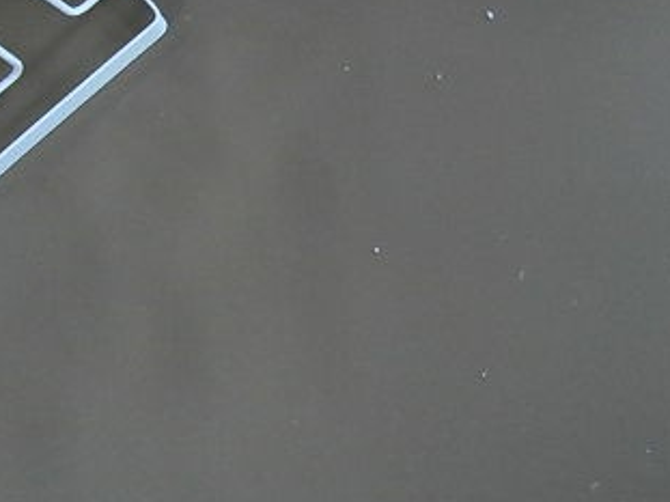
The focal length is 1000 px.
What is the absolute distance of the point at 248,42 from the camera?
421 millimetres

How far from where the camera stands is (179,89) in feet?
1.381

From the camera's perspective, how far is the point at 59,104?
41.9cm

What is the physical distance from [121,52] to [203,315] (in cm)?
11.5

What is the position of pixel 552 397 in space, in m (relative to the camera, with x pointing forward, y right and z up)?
(0.402, 0.087, -0.058)

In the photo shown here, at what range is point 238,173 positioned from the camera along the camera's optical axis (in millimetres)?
417

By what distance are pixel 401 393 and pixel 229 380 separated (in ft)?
0.227

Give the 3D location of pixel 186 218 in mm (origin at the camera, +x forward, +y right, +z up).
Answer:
(416, -61, 14)

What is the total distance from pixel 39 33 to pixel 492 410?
245 mm

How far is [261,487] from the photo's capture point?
40.5 centimetres

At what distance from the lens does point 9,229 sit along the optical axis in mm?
419

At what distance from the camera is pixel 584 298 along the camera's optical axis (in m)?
0.405

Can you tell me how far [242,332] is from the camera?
410 millimetres

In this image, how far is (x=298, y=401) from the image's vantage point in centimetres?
40.7

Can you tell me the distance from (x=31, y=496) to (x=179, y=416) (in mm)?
65

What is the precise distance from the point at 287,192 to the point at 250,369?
73 mm

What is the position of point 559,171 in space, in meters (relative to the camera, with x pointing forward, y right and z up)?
(0.410, 0.093, 0.033)

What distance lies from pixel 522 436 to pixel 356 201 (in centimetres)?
11.5
